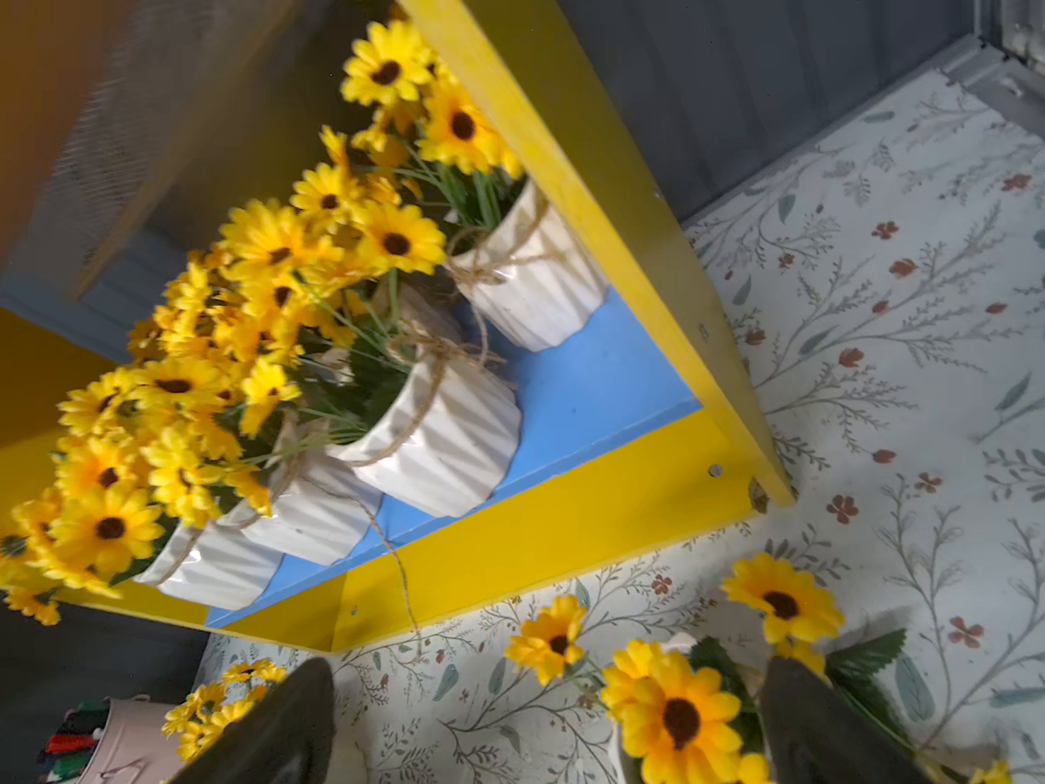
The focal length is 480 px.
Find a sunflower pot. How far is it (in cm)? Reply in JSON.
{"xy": [541, 292], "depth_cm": 28.3}
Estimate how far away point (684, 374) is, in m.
0.22
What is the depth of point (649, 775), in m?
0.15
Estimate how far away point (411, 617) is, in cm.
48.5
